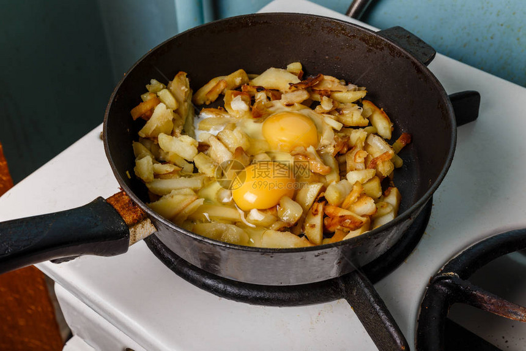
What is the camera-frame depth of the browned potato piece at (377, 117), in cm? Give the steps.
Edge pixels: (362, 100), (391, 137)
Physical span parallel to the image plane: about 3.7 cm
Span in pixels = sqrt((391 - 362)^2 + (137 - 100)^2) = 47 px
Focal length: about 750 px
Depth = focal length * physical span / span in pixels = 750 * 3.7 / 47 = 59.0 cm
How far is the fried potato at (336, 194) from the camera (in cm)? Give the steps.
Edge pixels: (346, 179), (328, 203)
Physical span parallel to the image plane: about 2.2 cm
Span in pixels = sqrt((346 - 328)^2 + (203 - 179)^2) = 30 px
Depth = focal length * physical span / span in pixels = 750 * 2.2 / 30 = 55.0 cm
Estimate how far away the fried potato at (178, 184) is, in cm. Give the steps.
Edge pixels: (146, 186), (203, 183)
Physical span parallel to the image plane: about 4.2 cm
Span in pixels = sqrt((203 - 146)^2 + (186 - 183)^2) = 57 px
Depth = focal length * physical span / span in pixels = 750 * 4.2 / 57 = 55.3 cm
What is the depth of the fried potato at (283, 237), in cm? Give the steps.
Edge pixels: (261, 240), (312, 244)
Physical span parallel to the image plane: about 3.5 cm
Span in pixels = sqrt((312 - 261)^2 + (244 - 240)^2) = 51 px
Depth = focal length * physical span / span in pixels = 750 * 3.5 / 51 = 51.5 cm
